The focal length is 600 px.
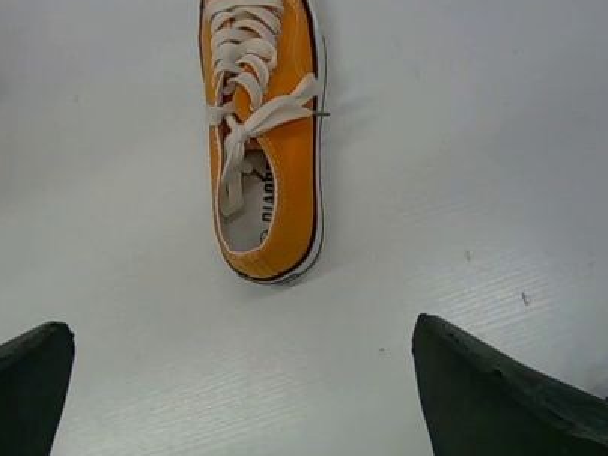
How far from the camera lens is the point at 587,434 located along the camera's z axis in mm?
75

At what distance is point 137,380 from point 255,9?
26.0 cm

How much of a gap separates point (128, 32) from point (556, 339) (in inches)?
15.20

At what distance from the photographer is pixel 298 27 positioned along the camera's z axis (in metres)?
0.405

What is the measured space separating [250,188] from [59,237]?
163 mm

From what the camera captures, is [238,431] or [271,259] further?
[238,431]

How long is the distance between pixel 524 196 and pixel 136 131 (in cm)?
28.0

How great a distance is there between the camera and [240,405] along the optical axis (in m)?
0.380

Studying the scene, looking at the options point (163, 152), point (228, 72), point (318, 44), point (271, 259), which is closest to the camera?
point (271, 259)

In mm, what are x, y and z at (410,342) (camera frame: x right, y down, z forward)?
(65, 71, 370)

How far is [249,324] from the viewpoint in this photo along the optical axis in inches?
15.50

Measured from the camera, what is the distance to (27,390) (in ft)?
0.377

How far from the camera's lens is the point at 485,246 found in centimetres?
37.7

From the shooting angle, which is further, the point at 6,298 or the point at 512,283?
the point at 6,298

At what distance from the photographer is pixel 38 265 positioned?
43.8 centimetres

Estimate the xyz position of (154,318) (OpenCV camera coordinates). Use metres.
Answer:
(-0.105, 0.063, 0.408)

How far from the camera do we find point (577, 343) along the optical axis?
0.352 meters

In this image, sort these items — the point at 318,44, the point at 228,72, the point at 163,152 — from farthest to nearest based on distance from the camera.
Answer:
the point at 163,152 > the point at 318,44 > the point at 228,72

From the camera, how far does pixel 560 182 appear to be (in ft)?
1.242

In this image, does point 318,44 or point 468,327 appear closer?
point 468,327

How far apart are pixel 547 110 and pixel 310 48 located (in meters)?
0.158

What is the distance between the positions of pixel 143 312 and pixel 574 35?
1.122 feet

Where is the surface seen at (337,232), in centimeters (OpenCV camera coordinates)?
(2.2, 0.3, 39.9)
